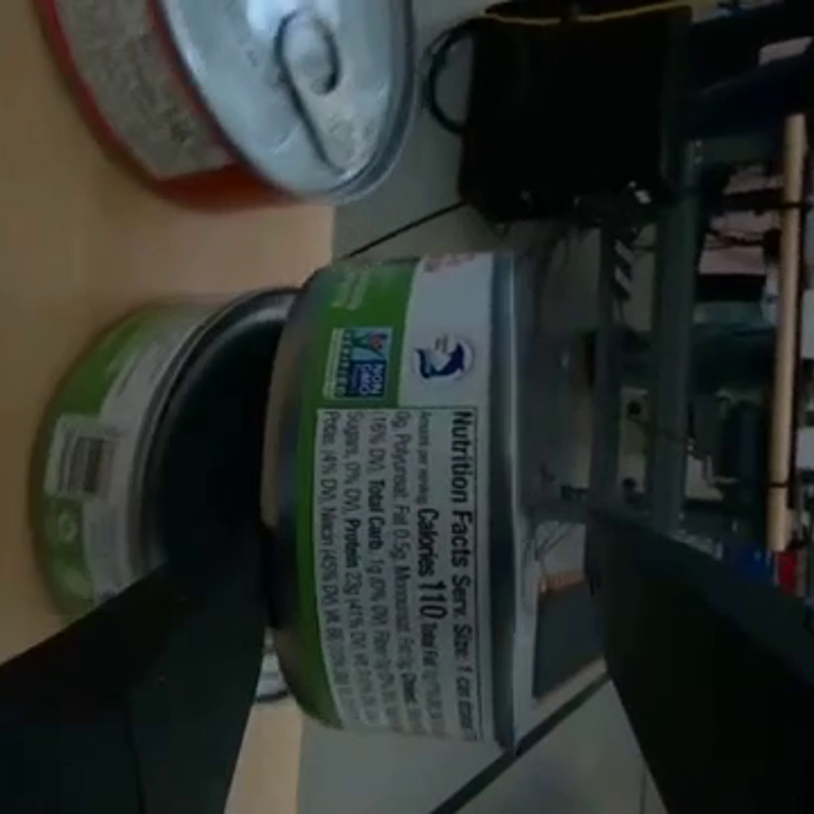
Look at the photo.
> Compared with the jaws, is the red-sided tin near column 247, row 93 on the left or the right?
left
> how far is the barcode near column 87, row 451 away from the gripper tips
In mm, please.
64mm
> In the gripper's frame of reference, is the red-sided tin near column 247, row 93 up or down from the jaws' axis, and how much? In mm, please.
up 63mm
